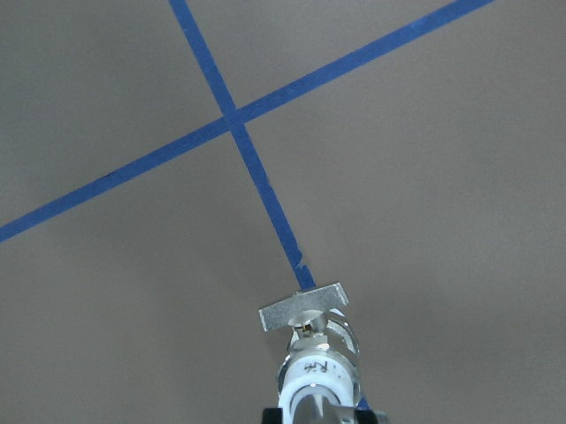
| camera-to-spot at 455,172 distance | 25 cm |
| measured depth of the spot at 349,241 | 27 cm |
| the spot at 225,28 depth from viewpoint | 26 cm |
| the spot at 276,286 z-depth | 28 cm |
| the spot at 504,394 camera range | 26 cm |
